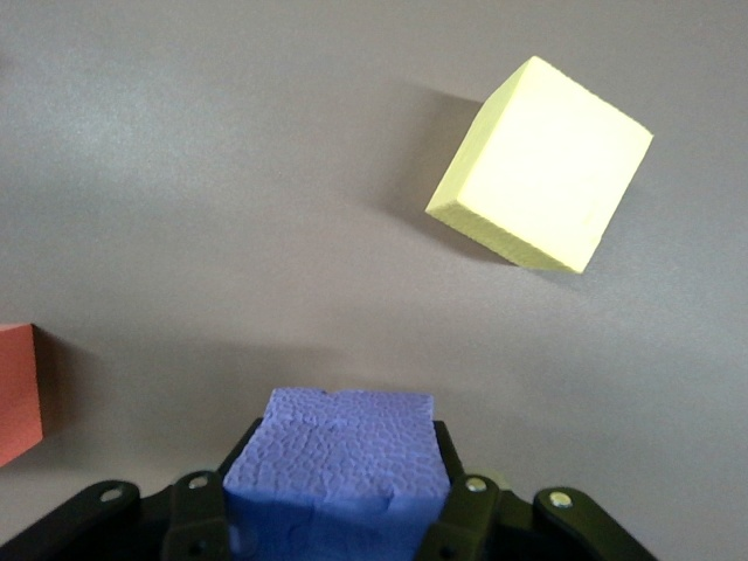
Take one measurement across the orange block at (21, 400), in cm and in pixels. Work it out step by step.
Physical span ≈ 5.9 cm
Edges: (21, 325), (21, 452)
Apparent span = 452 - 325 = 127 px
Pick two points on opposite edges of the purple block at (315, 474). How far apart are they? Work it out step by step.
Physical span ≈ 5.7 cm
Edges: (227, 474), (445, 474)
Apparent span = 445 - 227 = 218 px
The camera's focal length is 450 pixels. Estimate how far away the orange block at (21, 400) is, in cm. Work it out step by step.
Depth = focal length · physical span / apparent span = 450 · 5.9 / 127 = 20.9 cm
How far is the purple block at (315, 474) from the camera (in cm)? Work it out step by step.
Depth = focal length · physical span / apparent span = 450 · 5.7 / 218 = 11.8 cm
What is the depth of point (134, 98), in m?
0.21
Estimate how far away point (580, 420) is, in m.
0.25
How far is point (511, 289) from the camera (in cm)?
23.8
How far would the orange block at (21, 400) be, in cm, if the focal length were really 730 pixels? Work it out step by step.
Depth = focal length · physical span / apparent span = 730 · 5.9 / 127 = 33.9 cm
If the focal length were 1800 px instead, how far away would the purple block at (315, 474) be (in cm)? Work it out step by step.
Depth = focal length · physical span / apparent span = 1800 · 5.7 / 218 = 47.1 cm
